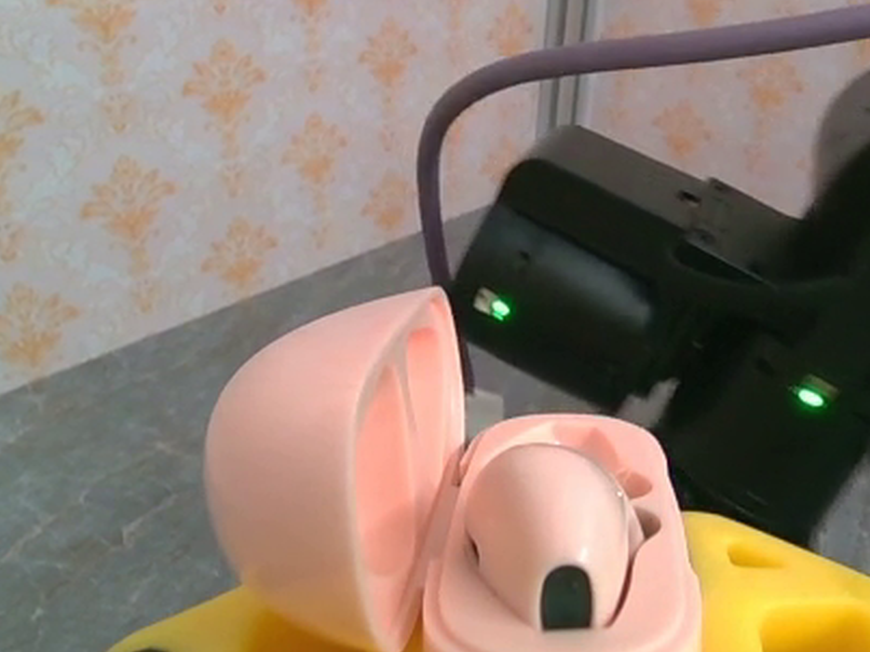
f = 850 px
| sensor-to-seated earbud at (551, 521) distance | 5.8 cm |
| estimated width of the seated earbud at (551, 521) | 1.3 cm |
